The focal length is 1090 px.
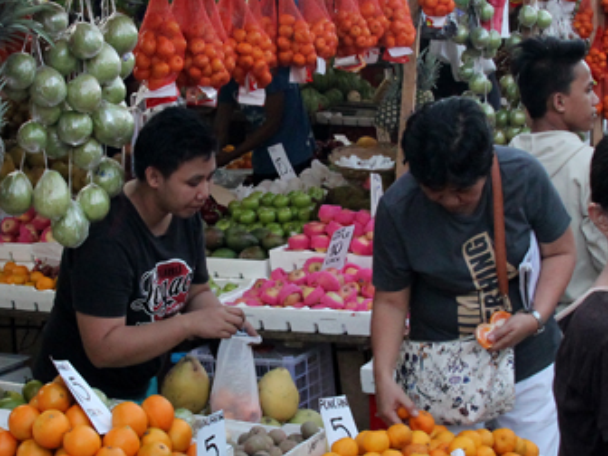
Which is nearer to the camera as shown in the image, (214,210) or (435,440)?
(435,440)

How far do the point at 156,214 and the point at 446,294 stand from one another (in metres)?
0.98

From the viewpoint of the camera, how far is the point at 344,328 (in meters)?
4.75

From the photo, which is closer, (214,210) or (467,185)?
(467,185)

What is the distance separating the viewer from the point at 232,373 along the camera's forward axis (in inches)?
146

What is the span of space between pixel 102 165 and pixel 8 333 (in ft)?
7.98

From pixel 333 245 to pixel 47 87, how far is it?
82.3 inches

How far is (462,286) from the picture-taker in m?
3.54

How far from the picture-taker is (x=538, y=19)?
269 inches

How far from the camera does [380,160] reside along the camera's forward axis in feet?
21.2

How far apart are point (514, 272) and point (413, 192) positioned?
427mm

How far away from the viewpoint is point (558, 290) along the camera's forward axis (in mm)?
3666

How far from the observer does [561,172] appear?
4089 mm

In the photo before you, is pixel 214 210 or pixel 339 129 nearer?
pixel 214 210

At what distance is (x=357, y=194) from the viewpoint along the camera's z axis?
6.47 meters

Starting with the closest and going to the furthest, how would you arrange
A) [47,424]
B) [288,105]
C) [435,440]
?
[47,424] < [435,440] < [288,105]

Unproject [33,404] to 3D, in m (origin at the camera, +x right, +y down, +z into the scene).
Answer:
(-0.76, 0.49, 3.06)

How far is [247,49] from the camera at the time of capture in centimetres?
461

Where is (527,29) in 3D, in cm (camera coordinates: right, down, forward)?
(142, -126, 689)

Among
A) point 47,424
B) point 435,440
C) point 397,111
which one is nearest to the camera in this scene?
point 47,424

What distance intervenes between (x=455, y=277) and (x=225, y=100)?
4476mm

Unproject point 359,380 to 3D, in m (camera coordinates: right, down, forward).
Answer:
(0.25, 0.70, 5.01)

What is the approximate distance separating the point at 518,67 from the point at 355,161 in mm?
2246
